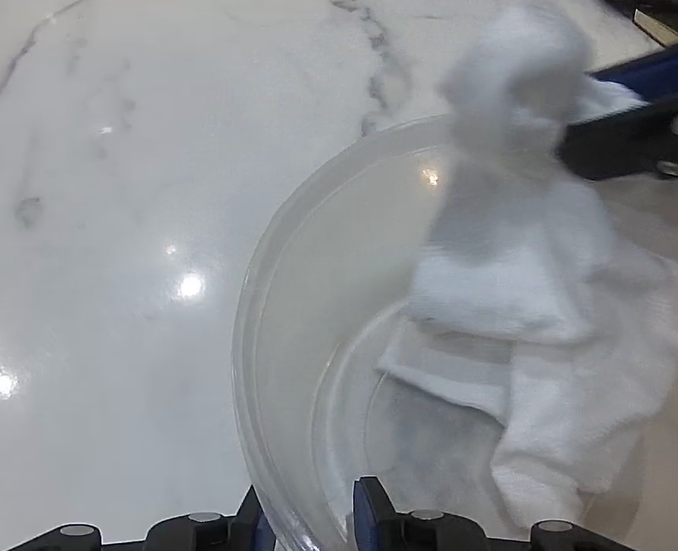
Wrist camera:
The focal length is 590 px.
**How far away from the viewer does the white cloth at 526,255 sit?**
155 millimeters

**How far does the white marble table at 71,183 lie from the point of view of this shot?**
259 millimeters

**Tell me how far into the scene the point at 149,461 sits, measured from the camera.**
185 millimeters

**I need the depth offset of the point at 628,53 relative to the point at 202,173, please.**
79 millimeters

